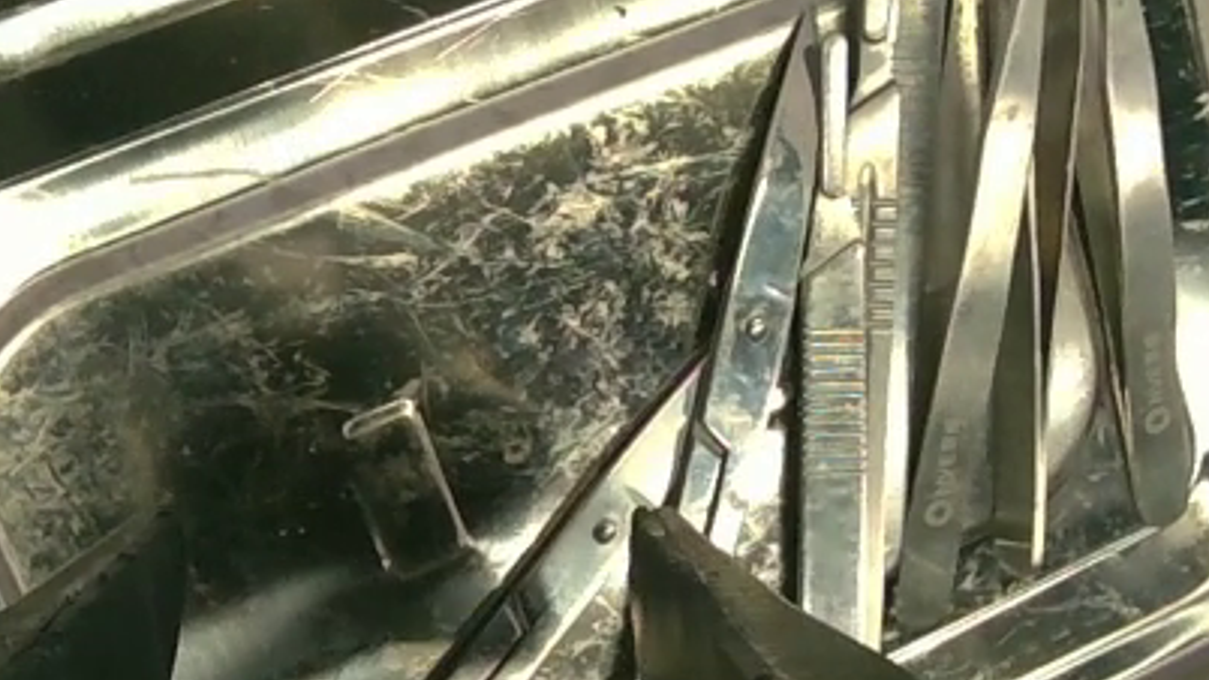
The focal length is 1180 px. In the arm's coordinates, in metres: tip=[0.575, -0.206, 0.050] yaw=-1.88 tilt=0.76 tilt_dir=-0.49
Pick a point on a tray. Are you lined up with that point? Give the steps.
Tray: at (55, 257)
Going straight down, the gripper lands at: (387, 480)
Error right in the picture ~ -0.045 m
Error up in the picture ~ 0.032 m
Picture right, in the arm's axes = (cos(yaw), sin(yaw)) = (cos(-1.88), sin(-1.88)) = (-0.304, -0.953)
Picture up, in the arm's axes = (-sin(yaw), cos(yaw)) = (0.953, -0.304)
Move = error right * picture right + error up * picture up = -0.045 * (-0.304, -0.953) + 0.032 * (0.953, -0.304) = (0.044, 0.033) m
Target = tip + move = (0.575, -0.206) + (0.044, 0.033) = (0.619, -0.173) m
Distance to move = sqrt(0.044**2 + 0.033**2) = 0.055 m
Lined up (within 0.02 m)? 0.055 >= 0.02, so no
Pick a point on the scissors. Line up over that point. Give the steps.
Scissors: at (699, 452)
Going straight down, the gripper lands at: (387, 480)
Error right in the picture ~ 0.047 m
Error up in the picture ~ 0.003 m
Picture right, in the arm's axes = (cos(yaw), sin(yaw)) = (cos(-1.88), sin(-1.88)) = (-0.304, -0.953)
Picture up, in the arm's axes = (-sin(yaw), cos(yaw)) = (0.953, -0.304)
Move = error right * picture right + error up * picture up = 0.047 * (-0.304, -0.953) + 0.003 * (0.953, -0.304) = (-0.011, -0.046) m
Target = tip + move = (0.575, -0.206) + (-0.011, -0.046) = (0.564, -0.252) m
Distance to move = sqrt((-0.011)**2 + (-0.046)**2) = 0.047 m
Lined up to begin with (within 0.02 m)? 0.047 >= 0.02, so no
